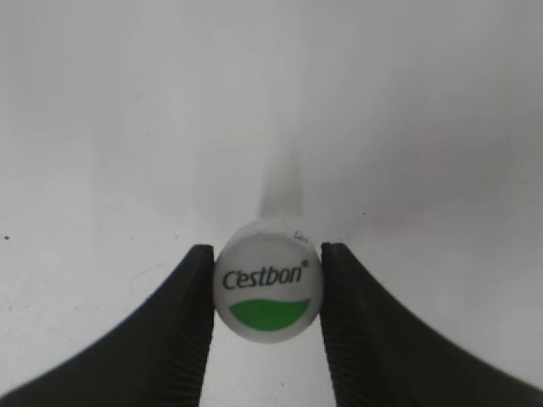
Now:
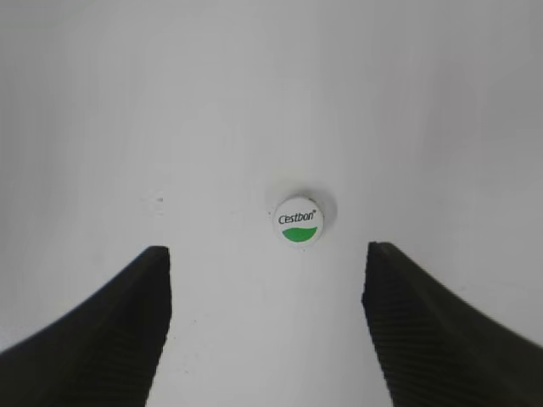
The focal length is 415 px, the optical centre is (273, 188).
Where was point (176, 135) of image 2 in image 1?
[27, 108]
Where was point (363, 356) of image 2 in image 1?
out of view
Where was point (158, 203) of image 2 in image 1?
[2, 238]
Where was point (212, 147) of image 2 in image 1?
[102, 137]
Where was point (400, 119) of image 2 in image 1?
[475, 97]
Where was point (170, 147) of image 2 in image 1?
[17, 132]
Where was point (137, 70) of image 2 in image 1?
out of view
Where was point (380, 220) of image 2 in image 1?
[417, 282]
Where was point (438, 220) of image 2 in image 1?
[522, 287]
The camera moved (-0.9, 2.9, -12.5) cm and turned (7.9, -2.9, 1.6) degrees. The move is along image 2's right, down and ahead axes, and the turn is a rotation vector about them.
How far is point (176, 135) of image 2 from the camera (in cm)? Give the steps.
In image 1: (27, 108)
Lens distortion: small
Without the rotation = (27, 108) rotated by (-7.9, 2.9, -1.6) degrees = (57, 174)
Parallax in x = 57 - 176 = -119 px
Pixels from centre = 57 - 273 = -216 px
Depth = (focal length * move right - pixels from centre * move ahead) / parallax = (415 * (-0.9) - (-216) * (-12.5)) / (-119) = (-373.5 - 2700) / (-119) = -3073.5 / (-119) = 25.8 cm
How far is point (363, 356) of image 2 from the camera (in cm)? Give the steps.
In image 1: out of view, so can't triangulate
Depth by eye: about 26.3 cm
